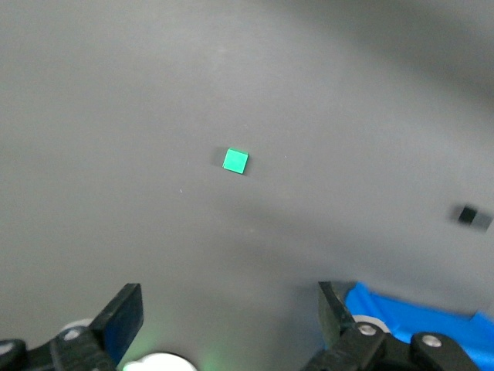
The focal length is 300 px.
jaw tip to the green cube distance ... 0.404 m
